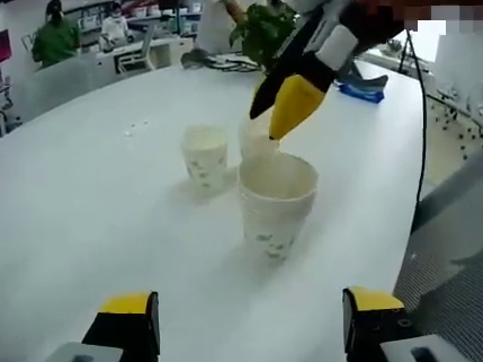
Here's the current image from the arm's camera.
Give the potted plant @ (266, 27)'s coordinates in the camera frame, in inches, with axes x right, y down, z forward.
Answer: [2.3, -21.3, 27.4]
Tell me the coordinates of the white paper cup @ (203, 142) in the camera's frame of reference, where the axes are x right, y down, z forward, in inches.
Answer: [-2.6, -2.4, 13.3]
